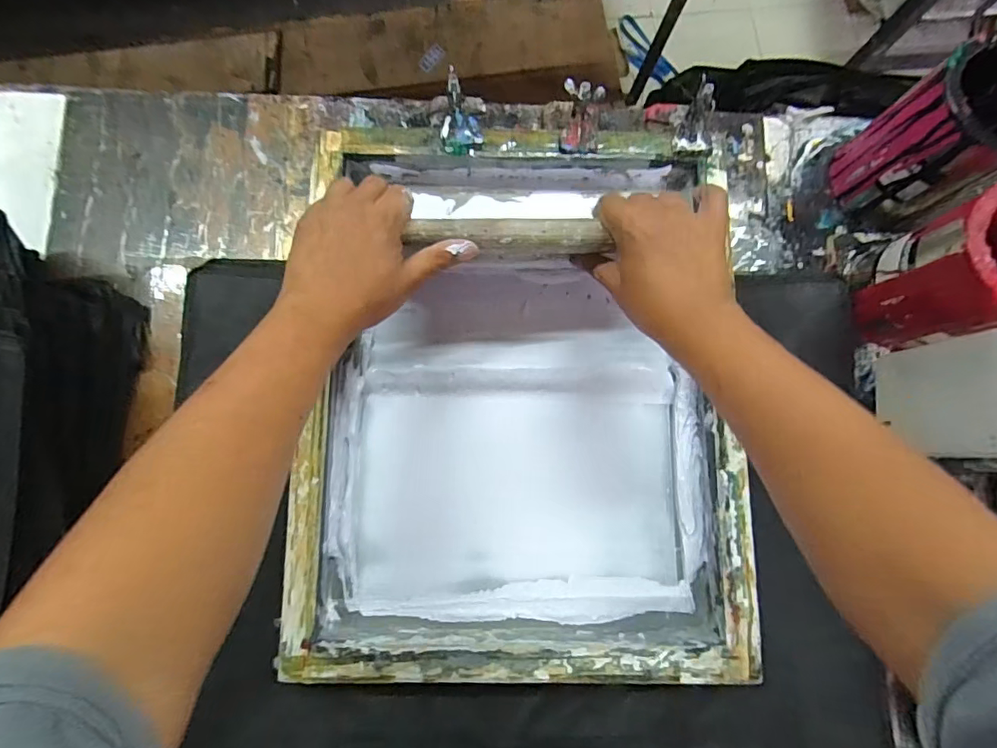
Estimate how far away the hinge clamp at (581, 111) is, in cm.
48.6
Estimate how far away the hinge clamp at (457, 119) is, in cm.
48.4
